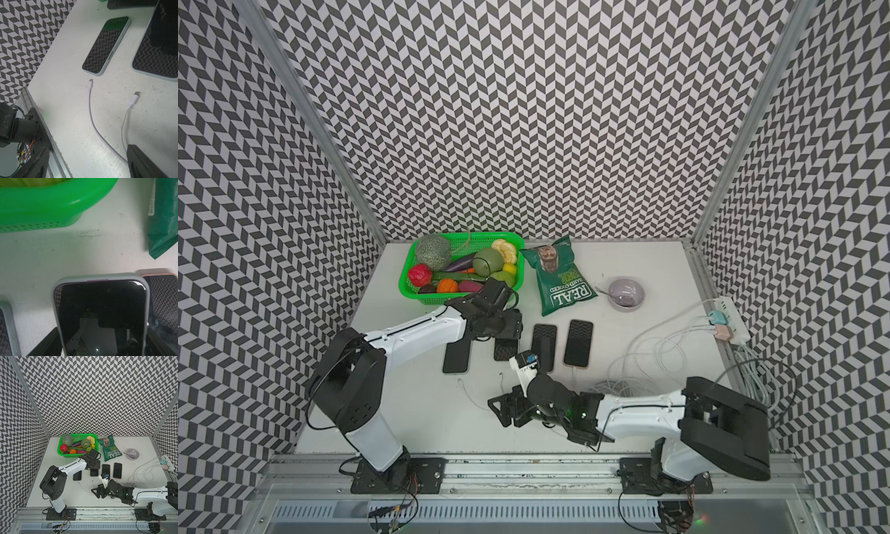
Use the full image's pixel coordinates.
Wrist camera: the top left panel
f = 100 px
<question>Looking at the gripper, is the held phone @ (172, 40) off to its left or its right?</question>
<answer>Right</answer>
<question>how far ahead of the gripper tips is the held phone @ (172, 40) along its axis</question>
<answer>4.2in</answer>
